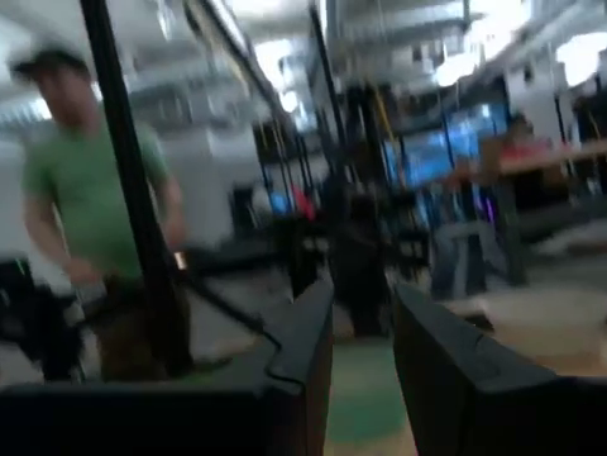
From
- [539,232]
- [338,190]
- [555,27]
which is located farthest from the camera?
[555,27]

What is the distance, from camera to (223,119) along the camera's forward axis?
4942 millimetres

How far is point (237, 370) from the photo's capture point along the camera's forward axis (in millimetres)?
62

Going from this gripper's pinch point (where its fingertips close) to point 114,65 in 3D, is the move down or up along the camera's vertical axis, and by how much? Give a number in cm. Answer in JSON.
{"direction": "up", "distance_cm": 30.7}

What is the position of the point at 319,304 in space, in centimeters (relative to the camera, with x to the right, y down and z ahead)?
(0.3, 1.6, 8.8)

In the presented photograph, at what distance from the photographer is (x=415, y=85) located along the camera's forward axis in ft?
15.940

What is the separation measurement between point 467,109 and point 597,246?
277.4 centimetres

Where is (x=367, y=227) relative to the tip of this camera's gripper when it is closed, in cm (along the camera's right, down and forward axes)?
(7.9, -2.0, 48.7)

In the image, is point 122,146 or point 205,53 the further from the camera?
point 205,53

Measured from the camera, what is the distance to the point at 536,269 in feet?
7.995

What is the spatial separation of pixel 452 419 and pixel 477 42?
18.047 ft

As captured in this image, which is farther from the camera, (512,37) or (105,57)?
(512,37)

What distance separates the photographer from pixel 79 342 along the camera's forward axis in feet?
2.692

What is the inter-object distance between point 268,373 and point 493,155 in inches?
101.01

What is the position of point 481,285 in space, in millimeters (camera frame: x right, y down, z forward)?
(1079, 349, 2435)

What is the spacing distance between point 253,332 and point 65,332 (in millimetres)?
376

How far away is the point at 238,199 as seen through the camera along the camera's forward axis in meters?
4.958

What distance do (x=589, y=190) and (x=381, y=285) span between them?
7.650 ft

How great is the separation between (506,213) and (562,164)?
43.1 centimetres

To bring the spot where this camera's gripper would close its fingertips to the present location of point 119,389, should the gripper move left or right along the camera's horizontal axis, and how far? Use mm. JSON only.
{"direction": "left", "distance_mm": 30}

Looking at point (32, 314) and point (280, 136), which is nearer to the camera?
point (32, 314)

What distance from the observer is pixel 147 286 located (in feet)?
2.431

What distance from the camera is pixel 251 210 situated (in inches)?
194.30

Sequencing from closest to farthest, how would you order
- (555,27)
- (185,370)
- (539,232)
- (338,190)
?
(338,190) < (185,370) < (539,232) < (555,27)

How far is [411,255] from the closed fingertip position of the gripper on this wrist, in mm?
507

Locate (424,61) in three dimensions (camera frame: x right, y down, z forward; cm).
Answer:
(144.8, -199.1, 483.3)

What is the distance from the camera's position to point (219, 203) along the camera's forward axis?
195.83 inches
